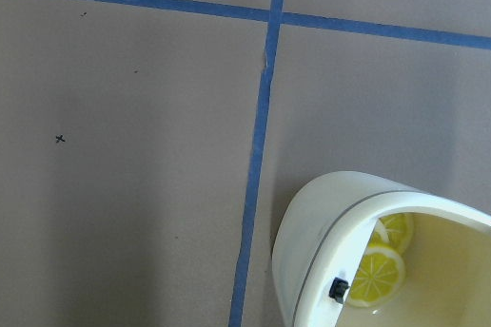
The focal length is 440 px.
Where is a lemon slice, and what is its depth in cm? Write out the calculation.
Location: (382, 272)
Edge pixels: (368, 306), (391, 248)
Size in pixels = sqrt((391 - 368)^2 + (306 - 248)^2) = 62 px
Actual size ≈ 5.3 cm
Distance = focal length * actual size / size in pixels = 440 * 5.3 / 62 = 37.6 cm
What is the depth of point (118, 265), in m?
0.374
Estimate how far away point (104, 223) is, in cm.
37.3
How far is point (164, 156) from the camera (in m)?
0.373
